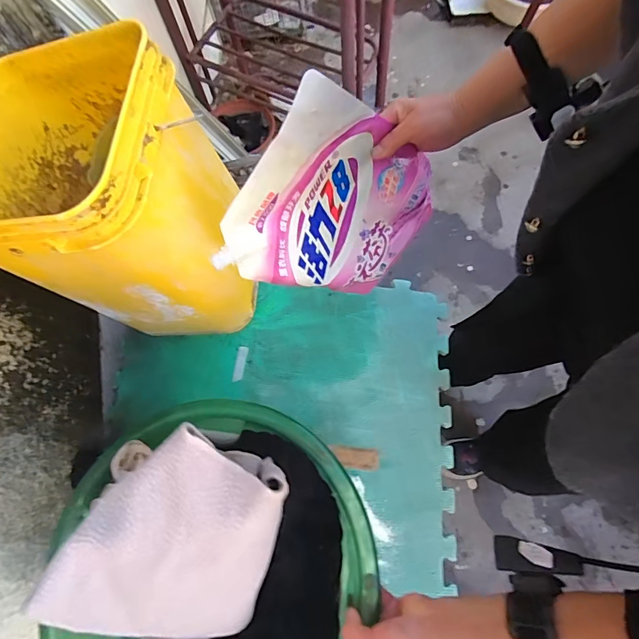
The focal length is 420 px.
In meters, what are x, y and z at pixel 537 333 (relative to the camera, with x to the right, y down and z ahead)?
(0.376, 0.025, 0.730)

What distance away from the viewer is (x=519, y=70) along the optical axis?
0.435 meters

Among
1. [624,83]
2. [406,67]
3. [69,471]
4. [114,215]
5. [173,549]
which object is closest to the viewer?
[624,83]

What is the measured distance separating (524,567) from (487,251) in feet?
3.660

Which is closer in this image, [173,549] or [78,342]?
[173,549]

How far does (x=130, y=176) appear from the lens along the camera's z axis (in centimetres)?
41.7

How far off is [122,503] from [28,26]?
69.3 centimetres

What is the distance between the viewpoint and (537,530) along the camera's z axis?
1.076 meters

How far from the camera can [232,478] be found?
35.9 centimetres

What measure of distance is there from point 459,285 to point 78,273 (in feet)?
3.600

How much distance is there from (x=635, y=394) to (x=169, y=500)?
0.346 m

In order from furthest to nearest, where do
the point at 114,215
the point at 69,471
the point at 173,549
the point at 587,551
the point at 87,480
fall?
the point at 587,551 > the point at 69,471 > the point at 87,480 > the point at 114,215 > the point at 173,549

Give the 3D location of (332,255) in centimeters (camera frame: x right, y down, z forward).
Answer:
(1.7, -8.2, 54.4)

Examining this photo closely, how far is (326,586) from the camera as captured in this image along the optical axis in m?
0.500

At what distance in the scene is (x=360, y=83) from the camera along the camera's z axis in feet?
3.895

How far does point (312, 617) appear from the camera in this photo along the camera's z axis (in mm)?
491

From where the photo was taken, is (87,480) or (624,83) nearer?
(624,83)

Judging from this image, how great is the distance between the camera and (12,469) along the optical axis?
57.9 cm

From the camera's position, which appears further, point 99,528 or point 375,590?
point 375,590

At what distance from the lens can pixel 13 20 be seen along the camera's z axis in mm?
606

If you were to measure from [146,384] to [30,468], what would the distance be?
0.192 metres

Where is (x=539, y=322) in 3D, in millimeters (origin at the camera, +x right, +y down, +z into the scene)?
(377, 5, 725)

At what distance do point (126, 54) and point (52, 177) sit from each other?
0.235 meters
